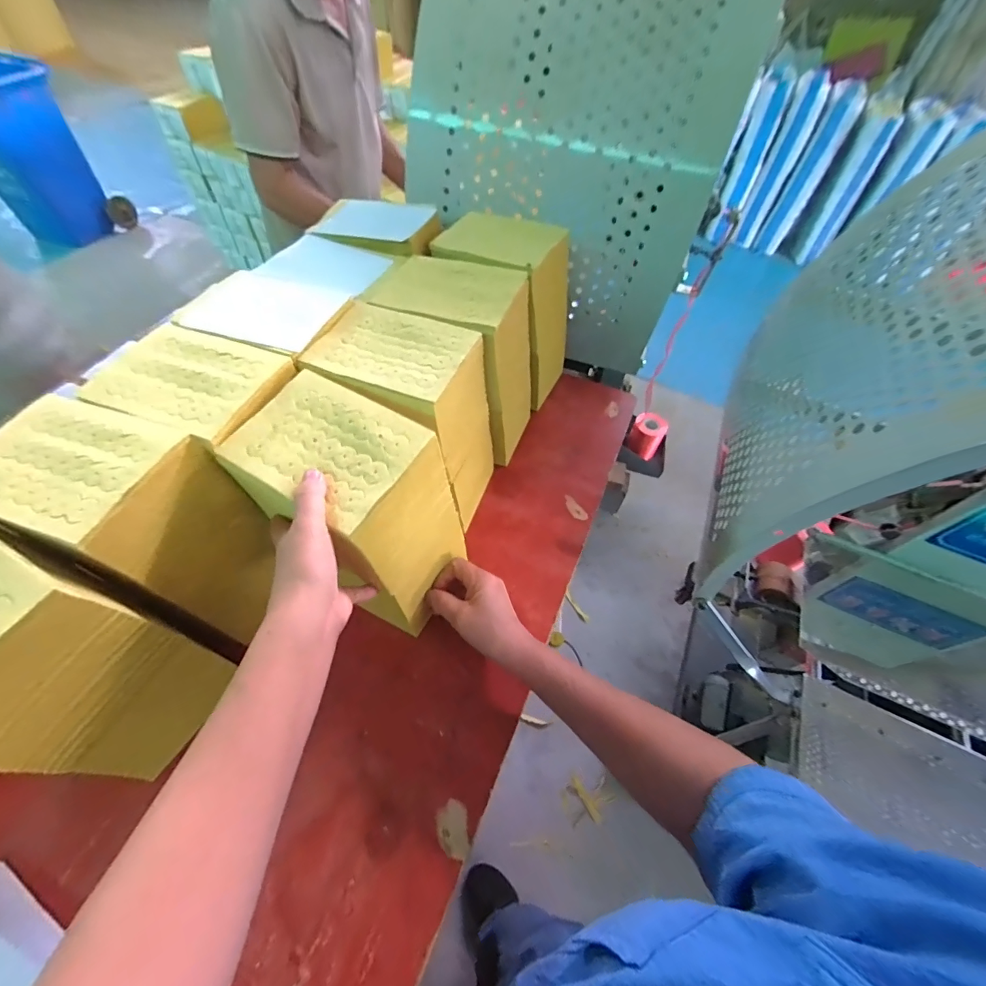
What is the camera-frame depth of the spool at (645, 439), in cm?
158.9
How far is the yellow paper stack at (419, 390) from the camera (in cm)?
54.3
